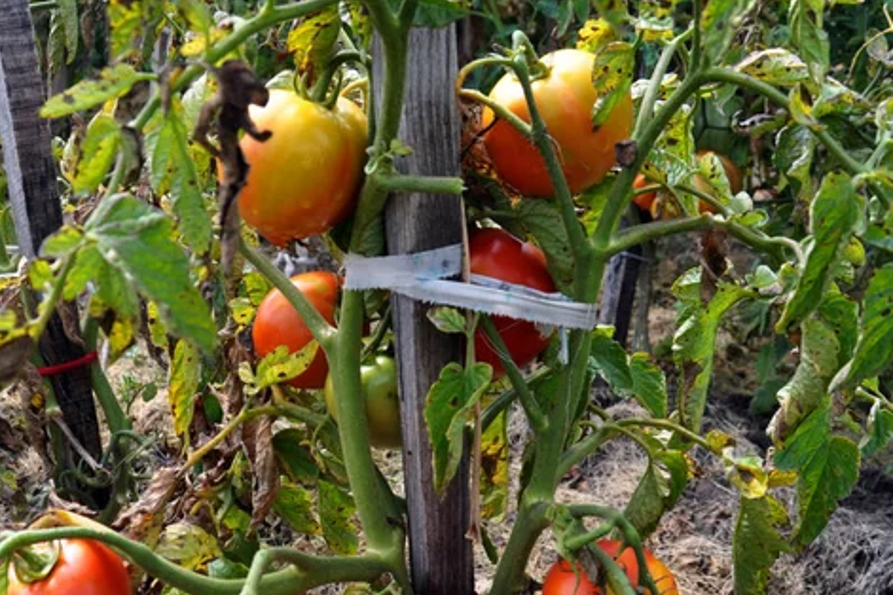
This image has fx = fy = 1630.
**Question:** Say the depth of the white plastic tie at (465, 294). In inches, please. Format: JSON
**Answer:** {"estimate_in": 28}

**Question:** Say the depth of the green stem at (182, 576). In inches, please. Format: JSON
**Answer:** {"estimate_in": 28}

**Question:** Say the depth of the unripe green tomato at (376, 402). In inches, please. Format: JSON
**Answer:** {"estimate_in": 32}

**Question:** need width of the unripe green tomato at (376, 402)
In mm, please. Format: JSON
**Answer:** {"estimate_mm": 43}

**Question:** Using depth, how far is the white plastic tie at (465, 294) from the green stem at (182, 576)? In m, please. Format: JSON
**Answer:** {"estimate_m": 0.18}

